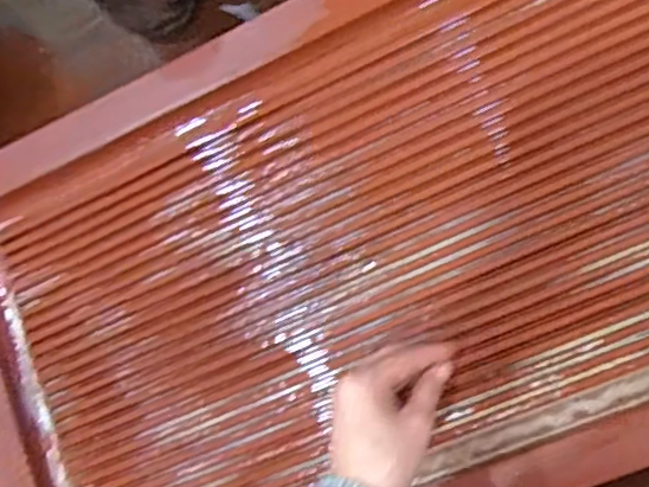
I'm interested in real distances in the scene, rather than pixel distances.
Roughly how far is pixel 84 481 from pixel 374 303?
1.040ft

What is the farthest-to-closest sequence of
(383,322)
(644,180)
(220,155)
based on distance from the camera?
(220,155) → (383,322) → (644,180)

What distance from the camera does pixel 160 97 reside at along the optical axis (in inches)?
26.70

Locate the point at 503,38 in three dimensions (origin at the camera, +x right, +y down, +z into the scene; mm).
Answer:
(151, -171, 569)

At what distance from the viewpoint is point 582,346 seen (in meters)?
0.511

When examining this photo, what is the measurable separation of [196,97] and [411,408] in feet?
1.175

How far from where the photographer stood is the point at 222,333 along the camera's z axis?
2.080 feet

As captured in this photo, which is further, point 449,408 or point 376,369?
point 449,408

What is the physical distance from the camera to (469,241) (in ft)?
1.836

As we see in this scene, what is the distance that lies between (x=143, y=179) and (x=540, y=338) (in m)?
0.374

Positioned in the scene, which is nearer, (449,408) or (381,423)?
(381,423)

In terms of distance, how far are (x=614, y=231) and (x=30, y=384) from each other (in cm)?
55.1

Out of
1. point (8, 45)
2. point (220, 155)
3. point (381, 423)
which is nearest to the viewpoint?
point (381, 423)

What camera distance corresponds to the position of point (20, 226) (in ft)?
2.394

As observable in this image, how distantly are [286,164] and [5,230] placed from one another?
0.956ft

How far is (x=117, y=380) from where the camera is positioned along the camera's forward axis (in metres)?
0.669

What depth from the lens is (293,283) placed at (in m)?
0.607

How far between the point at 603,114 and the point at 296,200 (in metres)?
0.267

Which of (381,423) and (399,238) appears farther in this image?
(399,238)

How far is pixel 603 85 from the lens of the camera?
529 mm

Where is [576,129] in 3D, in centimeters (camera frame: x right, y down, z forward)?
(20.4, -9.3, 53.5)

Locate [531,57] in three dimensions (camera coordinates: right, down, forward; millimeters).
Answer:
(170, -153, 554)

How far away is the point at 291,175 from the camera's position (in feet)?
2.017
